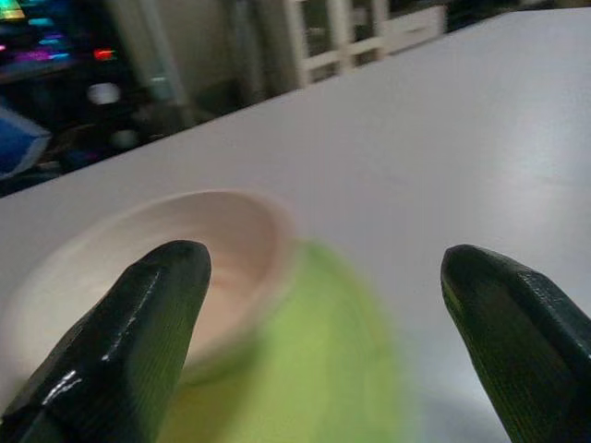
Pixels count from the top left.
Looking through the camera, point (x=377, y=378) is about 19 centimetres away.
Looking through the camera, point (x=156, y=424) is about 7 centimetres away.
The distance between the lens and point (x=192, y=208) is 26 centimetres.
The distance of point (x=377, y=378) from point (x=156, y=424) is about 14 centimetres.
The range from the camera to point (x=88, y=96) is 93 centimetres.
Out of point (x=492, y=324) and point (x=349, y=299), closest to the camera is point (x=492, y=324).
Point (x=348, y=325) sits 22 centimetres from the camera.
